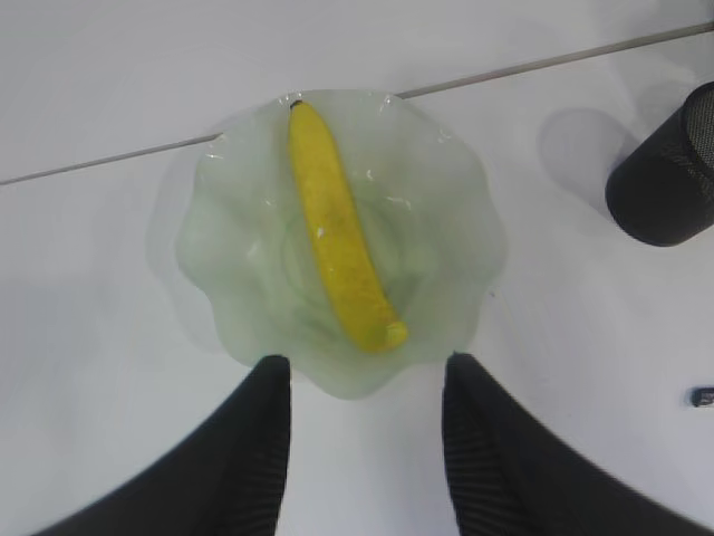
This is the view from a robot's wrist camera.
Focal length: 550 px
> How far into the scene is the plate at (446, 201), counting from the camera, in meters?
0.410 meters
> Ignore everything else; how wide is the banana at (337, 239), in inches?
1.5 inches
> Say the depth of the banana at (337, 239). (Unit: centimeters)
38.2 centimeters
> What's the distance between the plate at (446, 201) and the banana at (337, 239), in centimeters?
9.0 centimeters
